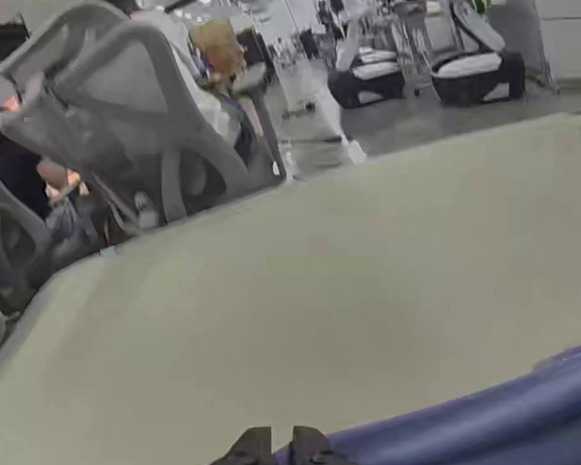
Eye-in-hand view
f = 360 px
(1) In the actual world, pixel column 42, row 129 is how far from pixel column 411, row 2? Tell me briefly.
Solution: Around 322.3 cm.
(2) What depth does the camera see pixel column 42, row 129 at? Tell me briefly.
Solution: Roughly 71.2 cm from the viewpoint.
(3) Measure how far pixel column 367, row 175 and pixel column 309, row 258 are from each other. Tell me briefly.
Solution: About 27.3 cm, straight-line.
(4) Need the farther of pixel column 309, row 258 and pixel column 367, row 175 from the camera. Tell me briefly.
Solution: Pixel column 367, row 175 sits farther back.
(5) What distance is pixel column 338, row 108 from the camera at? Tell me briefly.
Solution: It's roughly 349.2 cm from the lens.
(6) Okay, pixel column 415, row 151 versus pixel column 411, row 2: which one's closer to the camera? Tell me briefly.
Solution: Pixel column 415, row 151 is closer to the camera.
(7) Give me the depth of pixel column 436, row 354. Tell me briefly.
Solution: Somewhere near 31.8 cm.
